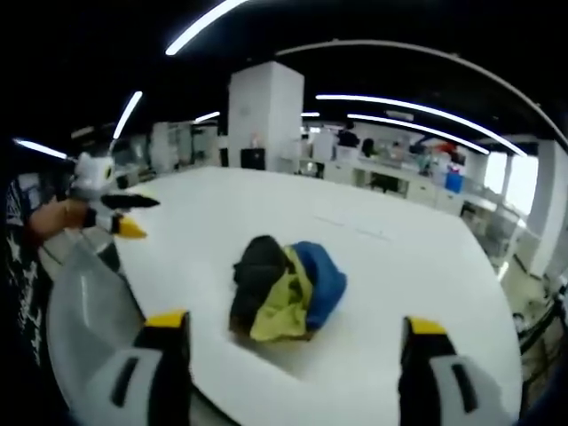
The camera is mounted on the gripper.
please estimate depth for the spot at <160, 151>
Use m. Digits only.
4.42
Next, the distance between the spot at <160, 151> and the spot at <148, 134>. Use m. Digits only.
0.73
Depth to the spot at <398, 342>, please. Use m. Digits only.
0.22
